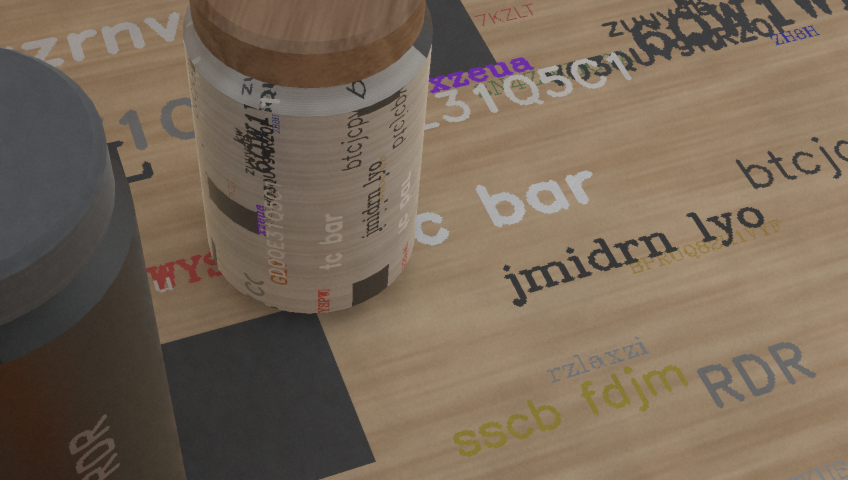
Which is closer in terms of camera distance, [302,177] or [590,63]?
[302,177]

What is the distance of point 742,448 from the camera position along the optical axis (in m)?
0.35

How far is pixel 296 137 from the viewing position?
306 millimetres

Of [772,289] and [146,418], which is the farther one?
[772,289]

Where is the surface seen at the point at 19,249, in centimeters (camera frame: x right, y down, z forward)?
(-6.5, 0.2, 20.2)

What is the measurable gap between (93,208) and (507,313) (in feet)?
0.61

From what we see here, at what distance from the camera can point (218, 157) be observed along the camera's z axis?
12.84 inches

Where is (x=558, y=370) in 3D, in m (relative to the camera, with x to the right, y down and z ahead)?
(0.039, 0.038, 0.366)

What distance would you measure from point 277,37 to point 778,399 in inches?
7.18

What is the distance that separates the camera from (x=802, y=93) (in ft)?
1.45

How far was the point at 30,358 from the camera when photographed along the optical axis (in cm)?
21.4

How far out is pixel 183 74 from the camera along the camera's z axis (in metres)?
0.43

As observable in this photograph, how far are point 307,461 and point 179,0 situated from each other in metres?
0.19

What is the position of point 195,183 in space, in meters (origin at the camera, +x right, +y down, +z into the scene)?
(-0.073, -0.018, 0.401)

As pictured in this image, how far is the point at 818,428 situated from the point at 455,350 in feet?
0.35

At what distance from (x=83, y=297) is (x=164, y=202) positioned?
0.18 metres

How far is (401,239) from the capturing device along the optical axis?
1.189 feet

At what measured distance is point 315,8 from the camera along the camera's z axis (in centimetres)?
29.4

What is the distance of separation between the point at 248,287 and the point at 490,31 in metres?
0.15

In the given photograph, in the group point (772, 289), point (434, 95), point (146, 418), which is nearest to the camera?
point (146, 418)

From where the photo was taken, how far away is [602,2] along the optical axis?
0.47 metres

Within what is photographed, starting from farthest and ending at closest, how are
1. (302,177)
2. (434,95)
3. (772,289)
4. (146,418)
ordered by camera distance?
1. (434,95)
2. (772,289)
3. (302,177)
4. (146,418)

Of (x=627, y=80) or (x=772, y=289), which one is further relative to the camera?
(x=627, y=80)
